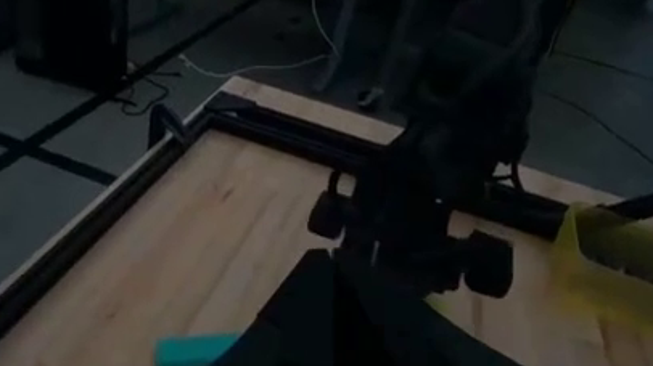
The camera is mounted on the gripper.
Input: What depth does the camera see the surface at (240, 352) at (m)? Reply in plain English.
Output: Roughly 0.06 metres from the viewpoint.
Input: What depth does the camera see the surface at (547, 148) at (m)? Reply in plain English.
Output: Roughly 2.77 metres from the viewpoint.
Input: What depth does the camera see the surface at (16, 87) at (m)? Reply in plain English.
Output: Roughly 2.23 metres from the viewpoint.
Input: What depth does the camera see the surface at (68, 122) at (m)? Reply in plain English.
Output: Roughly 2.10 metres from the viewpoint.
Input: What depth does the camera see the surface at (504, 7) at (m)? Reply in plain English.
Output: Roughly 0.39 metres from the viewpoint.
